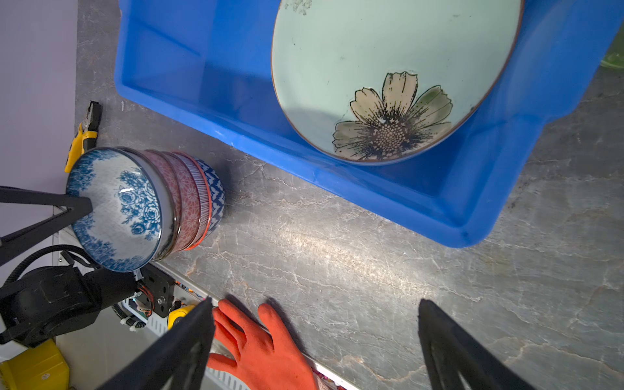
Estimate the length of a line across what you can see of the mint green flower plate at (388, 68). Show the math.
Physical size ≈ 18.3 cm
Edge pixels: (273, 82), (495, 82)
Apparent size = 495 − 273 = 222 px
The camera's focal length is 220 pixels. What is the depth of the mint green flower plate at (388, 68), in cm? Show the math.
Depth = focal length × physical size / apparent size = 220 × 18.3 / 222 = 18.1 cm
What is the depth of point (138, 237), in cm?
25.5
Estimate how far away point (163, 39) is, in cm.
25.5
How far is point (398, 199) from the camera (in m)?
0.15
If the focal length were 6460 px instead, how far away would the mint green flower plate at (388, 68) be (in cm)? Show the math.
Depth = focal length × physical size / apparent size = 6460 × 18.3 / 222 = 532.5 cm
